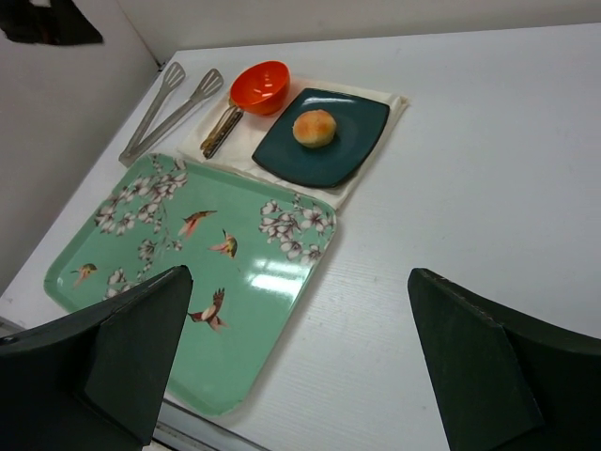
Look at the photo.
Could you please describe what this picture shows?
A gripper is held over a white table with a green floral and bird-patterned tray, and behind it a bread roll on a dark plate, an orange-red bowl and metal tongs.
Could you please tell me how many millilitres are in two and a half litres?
2500 millilitres
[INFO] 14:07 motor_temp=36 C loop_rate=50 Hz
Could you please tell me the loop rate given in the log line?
50 Hz
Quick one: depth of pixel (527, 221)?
42.7 centimetres
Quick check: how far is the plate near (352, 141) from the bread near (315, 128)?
6.0 centimetres
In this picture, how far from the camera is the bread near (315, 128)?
55.4 centimetres
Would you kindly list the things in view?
There are metal tongs, an orange-red bowl, a bread roll, a dark plate, a pale cloth, a utensil, a patterned green tray, a white table and two dark gripper fingers.
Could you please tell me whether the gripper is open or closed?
It is open.
